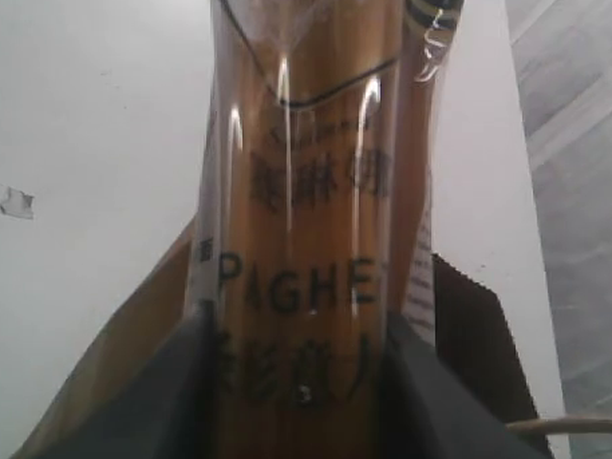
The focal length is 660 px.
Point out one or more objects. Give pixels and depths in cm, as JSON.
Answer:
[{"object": "packet", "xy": [301, 222], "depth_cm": 9.7}]

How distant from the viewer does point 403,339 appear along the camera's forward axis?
105 mm

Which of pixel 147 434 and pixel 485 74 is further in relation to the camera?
pixel 485 74

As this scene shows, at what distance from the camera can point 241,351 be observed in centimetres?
9.8

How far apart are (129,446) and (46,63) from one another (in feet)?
1.654

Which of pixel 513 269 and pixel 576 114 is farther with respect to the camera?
pixel 576 114

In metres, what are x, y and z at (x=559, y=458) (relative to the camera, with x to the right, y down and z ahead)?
(0.216, 0.194, 0.587)

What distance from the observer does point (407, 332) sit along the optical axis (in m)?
0.107

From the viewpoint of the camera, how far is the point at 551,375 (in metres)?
0.601

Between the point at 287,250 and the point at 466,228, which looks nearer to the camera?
the point at 287,250

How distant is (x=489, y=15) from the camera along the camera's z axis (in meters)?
0.874

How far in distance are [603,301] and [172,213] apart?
0.447 meters

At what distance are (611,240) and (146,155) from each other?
0.480m

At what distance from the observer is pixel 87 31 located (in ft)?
1.802

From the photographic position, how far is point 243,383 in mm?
98

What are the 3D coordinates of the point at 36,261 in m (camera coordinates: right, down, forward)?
(-0.178, 0.021, 0.440)

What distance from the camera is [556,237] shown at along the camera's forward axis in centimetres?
76.9

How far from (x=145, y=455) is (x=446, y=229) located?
578 mm
